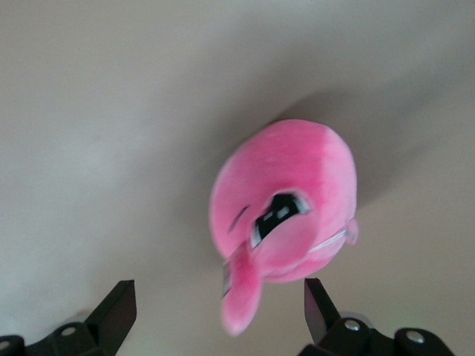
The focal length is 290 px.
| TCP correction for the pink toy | 4.5 cm right / 3.1 cm up |
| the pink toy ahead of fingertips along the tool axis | 6.2 cm |
